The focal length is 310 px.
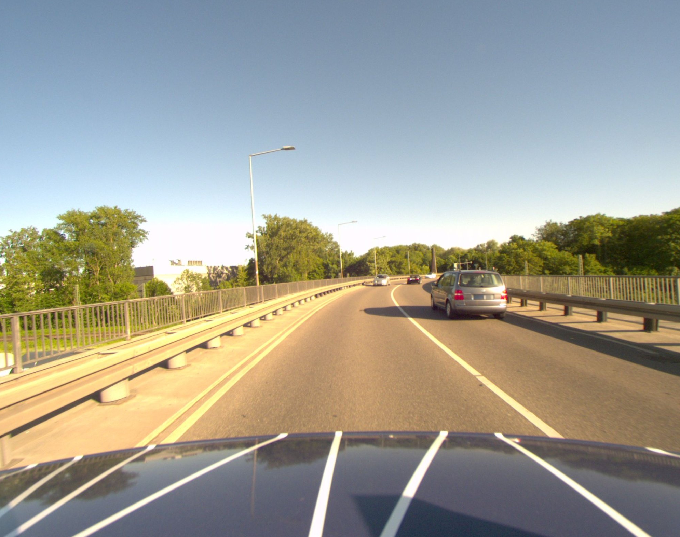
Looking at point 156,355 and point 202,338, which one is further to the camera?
point 202,338

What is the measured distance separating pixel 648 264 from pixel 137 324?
106 meters

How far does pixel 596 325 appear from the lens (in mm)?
8385

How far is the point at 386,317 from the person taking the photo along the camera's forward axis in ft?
38.2

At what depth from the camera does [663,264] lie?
7564 centimetres

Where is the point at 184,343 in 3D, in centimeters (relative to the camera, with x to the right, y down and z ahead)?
(-235, 113, 464)

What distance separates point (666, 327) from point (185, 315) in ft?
39.8

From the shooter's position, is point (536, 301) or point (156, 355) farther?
point (536, 301)

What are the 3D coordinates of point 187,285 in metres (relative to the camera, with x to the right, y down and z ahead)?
(-39.11, 4.38, 79.30)

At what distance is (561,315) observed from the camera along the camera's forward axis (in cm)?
1021

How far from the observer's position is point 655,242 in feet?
257

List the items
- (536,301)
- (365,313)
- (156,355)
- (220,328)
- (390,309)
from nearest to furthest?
1. (156,355)
2. (220,328)
3. (536,301)
4. (365,313)
5. (390,309)

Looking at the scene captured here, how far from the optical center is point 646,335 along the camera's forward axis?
6.74m

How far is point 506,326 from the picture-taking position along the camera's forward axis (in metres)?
9.22

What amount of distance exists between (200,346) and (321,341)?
3342 mm

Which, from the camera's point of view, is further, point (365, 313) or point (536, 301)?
point (365, 313)

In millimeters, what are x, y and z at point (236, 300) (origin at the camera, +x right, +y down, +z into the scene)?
(-4707, 1446, 14031)

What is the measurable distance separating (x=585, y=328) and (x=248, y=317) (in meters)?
8.61

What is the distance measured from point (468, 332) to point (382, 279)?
3050cm

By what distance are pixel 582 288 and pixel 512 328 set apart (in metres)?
6.42

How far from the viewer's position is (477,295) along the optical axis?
27.4 feet

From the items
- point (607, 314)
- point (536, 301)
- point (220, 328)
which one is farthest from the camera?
point (536, 301)

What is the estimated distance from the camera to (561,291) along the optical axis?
14173 millimetres
